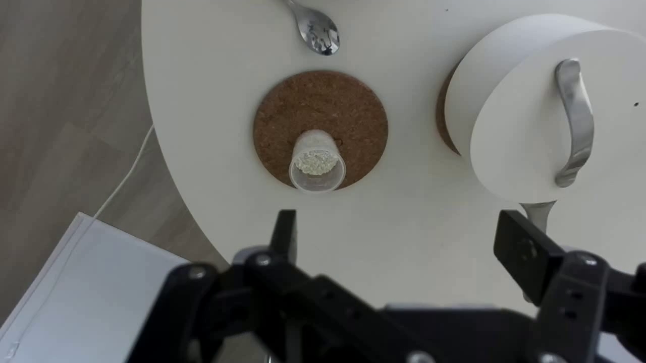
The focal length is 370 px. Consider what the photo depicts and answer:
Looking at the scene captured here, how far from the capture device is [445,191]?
58.9cm

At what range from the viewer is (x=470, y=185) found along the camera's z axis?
586mm

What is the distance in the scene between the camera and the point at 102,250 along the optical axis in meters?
1.42

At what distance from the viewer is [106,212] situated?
144.5 centimetres

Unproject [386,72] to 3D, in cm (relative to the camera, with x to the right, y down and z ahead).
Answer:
(7.8, -14.1, 47.3)

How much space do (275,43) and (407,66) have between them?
0.17 m

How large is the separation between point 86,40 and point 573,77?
4.089 ft

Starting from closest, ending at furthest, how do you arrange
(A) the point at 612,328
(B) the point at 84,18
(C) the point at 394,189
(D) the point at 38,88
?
(A) the point at 612,328 < (C) the point at 394,189 < (B) the point at 84,18 < (D) the point at 38,88

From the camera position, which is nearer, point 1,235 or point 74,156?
point 74,156

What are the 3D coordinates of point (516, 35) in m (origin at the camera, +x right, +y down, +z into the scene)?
(0.199, -0.155, 0.388)

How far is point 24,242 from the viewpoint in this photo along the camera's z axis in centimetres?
148.7

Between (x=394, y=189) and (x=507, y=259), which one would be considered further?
(x=394, y=189)

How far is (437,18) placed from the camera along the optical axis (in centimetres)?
44.1

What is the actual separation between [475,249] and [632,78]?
1.244 ft

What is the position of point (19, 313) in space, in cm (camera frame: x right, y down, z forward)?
(-94.5, 40.4, 114.5)

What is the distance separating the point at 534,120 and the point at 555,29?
0.288 ft

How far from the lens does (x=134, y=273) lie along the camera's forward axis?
1448mm

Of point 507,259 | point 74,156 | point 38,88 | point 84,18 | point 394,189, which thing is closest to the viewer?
point 507,259

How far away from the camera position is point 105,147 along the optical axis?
129.5cm

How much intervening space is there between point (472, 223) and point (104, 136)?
3.997ft

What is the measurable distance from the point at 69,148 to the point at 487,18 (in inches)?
53.97

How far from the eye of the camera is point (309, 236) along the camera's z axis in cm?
62.2

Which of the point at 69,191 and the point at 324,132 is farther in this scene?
the point at 69,191
